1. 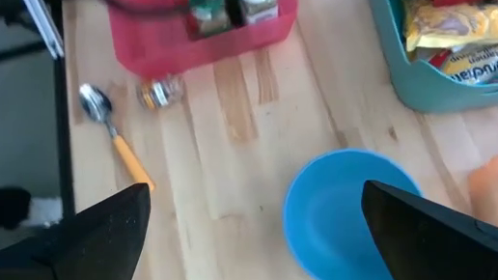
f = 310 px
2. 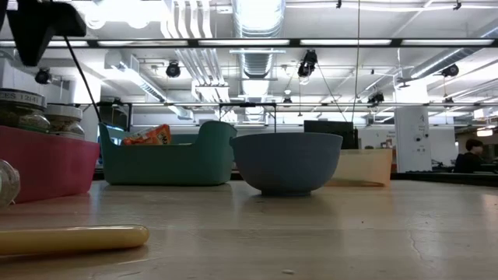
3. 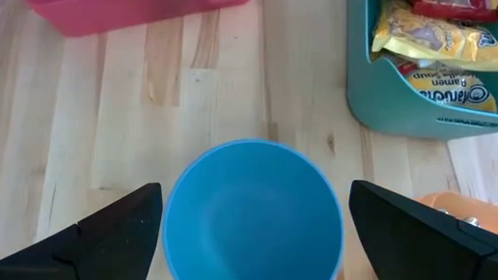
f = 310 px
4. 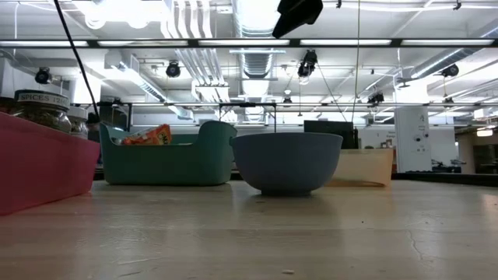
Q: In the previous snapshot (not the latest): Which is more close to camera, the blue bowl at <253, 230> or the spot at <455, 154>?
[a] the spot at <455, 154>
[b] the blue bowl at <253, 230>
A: [b]
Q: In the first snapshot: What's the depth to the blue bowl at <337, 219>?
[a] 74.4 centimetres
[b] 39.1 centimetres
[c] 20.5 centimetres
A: [b]
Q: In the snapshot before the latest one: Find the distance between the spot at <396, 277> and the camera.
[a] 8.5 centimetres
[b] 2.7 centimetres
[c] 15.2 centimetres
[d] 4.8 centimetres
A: [a]
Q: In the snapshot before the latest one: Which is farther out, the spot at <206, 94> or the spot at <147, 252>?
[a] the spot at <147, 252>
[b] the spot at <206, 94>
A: [b]
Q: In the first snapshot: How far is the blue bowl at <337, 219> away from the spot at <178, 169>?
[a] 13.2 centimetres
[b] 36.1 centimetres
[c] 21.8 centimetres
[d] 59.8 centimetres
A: [c]
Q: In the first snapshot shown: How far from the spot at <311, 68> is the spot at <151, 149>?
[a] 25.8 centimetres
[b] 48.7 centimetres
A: [a]
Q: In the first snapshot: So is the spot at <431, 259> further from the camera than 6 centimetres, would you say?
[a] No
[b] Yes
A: [b]
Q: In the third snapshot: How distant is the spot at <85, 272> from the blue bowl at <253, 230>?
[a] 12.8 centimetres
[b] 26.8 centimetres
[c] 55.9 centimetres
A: [b]
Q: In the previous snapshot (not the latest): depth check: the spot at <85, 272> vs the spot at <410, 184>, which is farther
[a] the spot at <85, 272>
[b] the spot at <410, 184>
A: [b]
